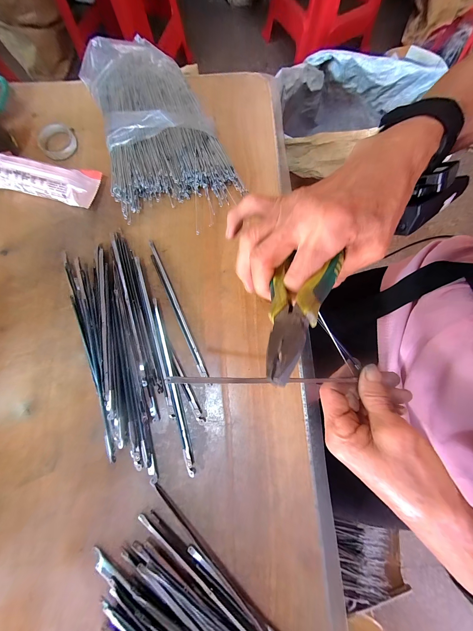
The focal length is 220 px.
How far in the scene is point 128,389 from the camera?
23.5cm

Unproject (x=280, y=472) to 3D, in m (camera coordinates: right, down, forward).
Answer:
(0.046, 0.162, 0.232)

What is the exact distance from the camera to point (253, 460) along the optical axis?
234mm

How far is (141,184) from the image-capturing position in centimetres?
27.2

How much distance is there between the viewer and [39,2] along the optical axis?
883mm

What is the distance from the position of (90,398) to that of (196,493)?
150mm

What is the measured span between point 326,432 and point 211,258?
0.219m

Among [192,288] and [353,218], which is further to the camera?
[192,288]

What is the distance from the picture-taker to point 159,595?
205 millimetres

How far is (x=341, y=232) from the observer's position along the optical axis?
0.146 metres

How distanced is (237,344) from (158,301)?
0.349 ft

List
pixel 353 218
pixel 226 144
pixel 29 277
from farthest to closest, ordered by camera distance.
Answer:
pixel 226 144
pixel 29 277
pixel 353 218

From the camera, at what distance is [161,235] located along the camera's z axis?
28.2 centimetres

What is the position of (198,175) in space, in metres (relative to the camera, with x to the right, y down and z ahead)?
(-0.048, -0.174, 0.279)

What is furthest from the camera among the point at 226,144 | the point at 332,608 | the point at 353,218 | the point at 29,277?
the point at 226,144

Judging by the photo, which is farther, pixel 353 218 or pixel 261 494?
pixel 261 494

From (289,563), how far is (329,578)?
0.130ft

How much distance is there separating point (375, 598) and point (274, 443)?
33.54 inches

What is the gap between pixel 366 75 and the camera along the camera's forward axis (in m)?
0.460

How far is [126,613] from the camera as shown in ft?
0.663

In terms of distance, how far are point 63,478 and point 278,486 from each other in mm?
220

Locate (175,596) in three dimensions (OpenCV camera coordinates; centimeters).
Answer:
(-5.6, 25.6, 20.5)

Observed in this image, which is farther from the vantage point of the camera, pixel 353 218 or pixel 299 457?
pixel 299 457
